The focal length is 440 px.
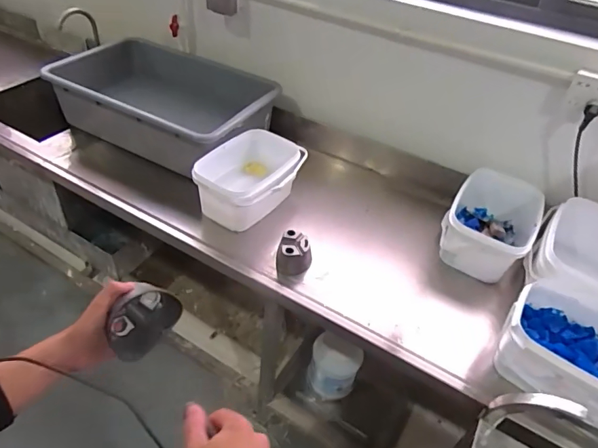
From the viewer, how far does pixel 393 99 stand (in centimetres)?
161.6

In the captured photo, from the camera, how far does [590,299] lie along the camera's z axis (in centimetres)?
94.9

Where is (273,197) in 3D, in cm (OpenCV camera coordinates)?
(-6.7, -6.9, 114.3)

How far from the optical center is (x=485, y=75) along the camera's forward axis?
1.398 meters

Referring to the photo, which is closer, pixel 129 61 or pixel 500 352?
pixel 500 352

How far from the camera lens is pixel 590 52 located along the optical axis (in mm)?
1030

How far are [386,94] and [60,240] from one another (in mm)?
1423

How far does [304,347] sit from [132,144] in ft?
2.993

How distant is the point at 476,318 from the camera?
44.03 inches

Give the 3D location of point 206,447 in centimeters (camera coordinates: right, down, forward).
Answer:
(-8.8, 21.3, 42.3)

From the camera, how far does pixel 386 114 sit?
1.666 m

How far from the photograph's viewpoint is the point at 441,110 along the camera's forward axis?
1564mm

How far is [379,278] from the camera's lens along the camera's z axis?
1.131m

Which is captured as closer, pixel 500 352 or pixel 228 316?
pixel 500 352

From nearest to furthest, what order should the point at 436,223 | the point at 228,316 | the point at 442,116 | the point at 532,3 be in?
1. the point at 532,3
2. the point at 436,223
3. the point at 442,116
4. the point at 228,316

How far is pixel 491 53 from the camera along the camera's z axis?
3.672 ft

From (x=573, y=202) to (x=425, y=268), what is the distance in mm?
393

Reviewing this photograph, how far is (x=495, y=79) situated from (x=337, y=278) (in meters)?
0.833

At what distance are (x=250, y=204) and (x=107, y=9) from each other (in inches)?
44.07

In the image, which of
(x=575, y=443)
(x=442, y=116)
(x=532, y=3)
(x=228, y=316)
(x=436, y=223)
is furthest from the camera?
(x=228, y=316)

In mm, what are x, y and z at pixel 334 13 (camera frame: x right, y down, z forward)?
(104, -613, 1271)

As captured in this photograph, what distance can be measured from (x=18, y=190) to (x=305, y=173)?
1.192 metres

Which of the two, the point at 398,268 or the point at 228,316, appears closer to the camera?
the point at 398,268
